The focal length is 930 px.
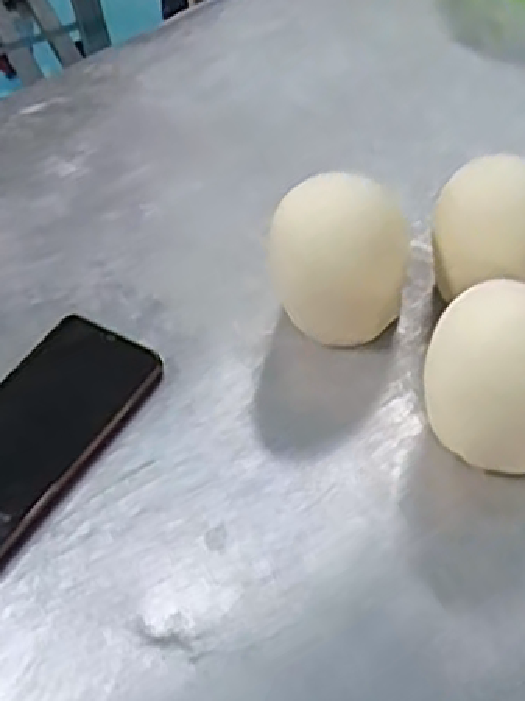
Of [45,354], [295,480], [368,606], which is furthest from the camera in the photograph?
[45,354]

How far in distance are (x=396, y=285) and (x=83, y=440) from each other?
0.636 feet

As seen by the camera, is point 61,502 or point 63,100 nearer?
point 61,502

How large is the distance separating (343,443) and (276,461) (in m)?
0.037

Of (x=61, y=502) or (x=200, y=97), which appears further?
(x=200, y=97)

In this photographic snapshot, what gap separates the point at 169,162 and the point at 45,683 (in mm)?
369

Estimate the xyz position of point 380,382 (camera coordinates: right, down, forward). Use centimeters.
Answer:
(6.7, 1.8, 52.6)

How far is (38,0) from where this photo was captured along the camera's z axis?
190.8cm

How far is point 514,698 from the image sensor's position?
0.411m

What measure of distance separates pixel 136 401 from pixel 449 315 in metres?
0.185

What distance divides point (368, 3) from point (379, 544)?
48.7cm

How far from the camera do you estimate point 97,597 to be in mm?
459

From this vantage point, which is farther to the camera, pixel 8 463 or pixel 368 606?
pixel 8 463

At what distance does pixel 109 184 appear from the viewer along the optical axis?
2.149 ft

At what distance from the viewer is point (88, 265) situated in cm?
60.5

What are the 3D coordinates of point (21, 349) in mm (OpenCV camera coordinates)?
(-145, -1, 566)

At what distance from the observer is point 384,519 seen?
476 mm

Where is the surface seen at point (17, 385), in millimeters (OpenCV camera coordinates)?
(-142, 20, 548)

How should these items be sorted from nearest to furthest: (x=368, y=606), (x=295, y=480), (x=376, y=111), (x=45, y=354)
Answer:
1. (x=368, y=606)
2. (x=295, y=480)
3. (x=45, y=354)
4. (x=376, y=111)

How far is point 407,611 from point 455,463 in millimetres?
85

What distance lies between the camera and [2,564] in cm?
47.2

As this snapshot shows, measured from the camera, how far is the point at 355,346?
53.7 cm

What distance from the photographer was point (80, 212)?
2.109 ft
